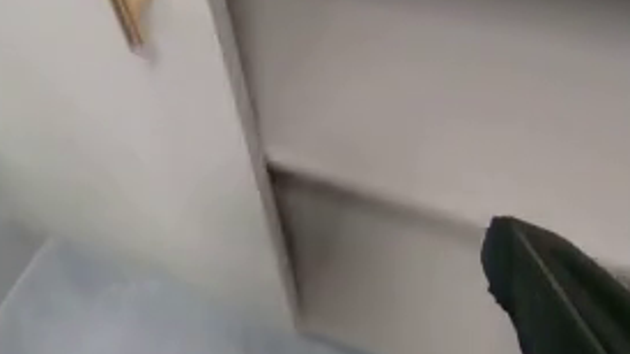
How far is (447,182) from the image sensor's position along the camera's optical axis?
522mm

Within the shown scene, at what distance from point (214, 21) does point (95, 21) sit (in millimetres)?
83

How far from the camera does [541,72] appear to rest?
22.02 inches

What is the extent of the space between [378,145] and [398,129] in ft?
0.061

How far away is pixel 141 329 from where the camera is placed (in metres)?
0.951

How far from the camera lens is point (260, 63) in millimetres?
596

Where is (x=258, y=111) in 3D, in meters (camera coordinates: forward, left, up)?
(0.576, 0.044, 0.049)

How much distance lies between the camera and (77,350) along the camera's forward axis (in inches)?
37.02

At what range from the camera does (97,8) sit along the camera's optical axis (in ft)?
1.349

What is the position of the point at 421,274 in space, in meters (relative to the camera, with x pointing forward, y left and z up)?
(0.745, -0.098, -0.094)

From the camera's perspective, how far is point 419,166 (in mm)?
531

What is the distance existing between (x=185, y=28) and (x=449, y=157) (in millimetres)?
215

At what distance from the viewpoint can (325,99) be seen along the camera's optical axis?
572 mm

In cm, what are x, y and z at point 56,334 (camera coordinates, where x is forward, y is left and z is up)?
(95.5, 34.6, -21.1)

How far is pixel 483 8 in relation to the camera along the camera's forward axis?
0.599 metres
